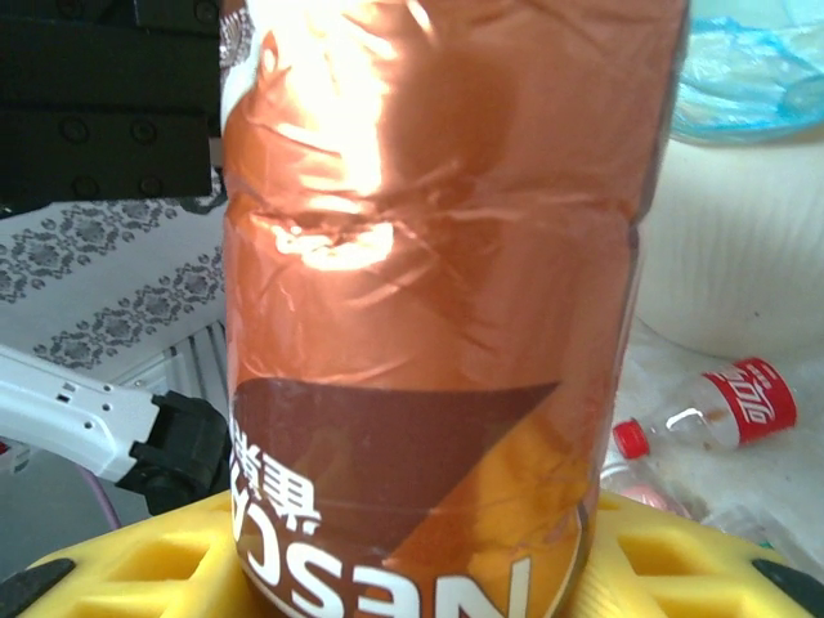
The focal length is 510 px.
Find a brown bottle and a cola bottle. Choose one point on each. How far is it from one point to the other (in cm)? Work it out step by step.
Brown bottle: pixel (438, 296), depth ~ 5.0 cm
Cola bottle: pixel (724, 404), depth ~ 38.4 cm
Difference across the image ~ 24.6 cm
Depth difference = 38.4 - 5.0 = 33.4 cm
Straight-line distance = sqrt(difference across the image**2 + depth difference**2) = sqrt(24.6**2 + 33.4**2) = 41.5 cm
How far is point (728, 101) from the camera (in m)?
0.297
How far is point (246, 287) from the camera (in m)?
0.059
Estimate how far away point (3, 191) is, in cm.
12.9
